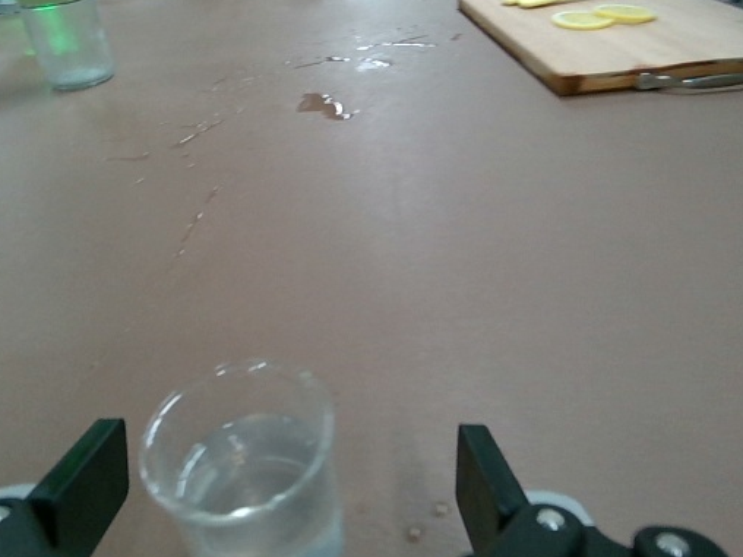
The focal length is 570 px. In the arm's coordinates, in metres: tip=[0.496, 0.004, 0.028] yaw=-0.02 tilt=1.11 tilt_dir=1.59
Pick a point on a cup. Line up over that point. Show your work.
Cup: at (246, 475)
Spot straight below the gripper: (301, 460)
Offset right in the image ≈ -0.021 m
Offset up in the image ≈ 0.008 m, after correcting for the viewing angle (in raw pixels, the point is below the landing spot)
Image right, in the arm's axes = (cos(yaw), sin(yaw)) = (cos(-0.02), sin(-0.02)) = (1.000, -0.020)
Image up, in the arm's axes = (-sin(yaw), cos(yaw)) = (0.020, 1.000)
Move = offset right · image right + offset up · image up = -0.021 · (1.000, -0.020) + 0.008 · (0.020, 1.000) = (-0.021, 0.008) m
New position = tip + move = (0.496, 0.004) + (-0.021, 0.008) = (0.475, 0.012) m
Distance to move = √((-0.021)² + 0.008²) = 0.022 m
Lined up already (within 0.02 m)? 0.022 ≥ 0.02, so no
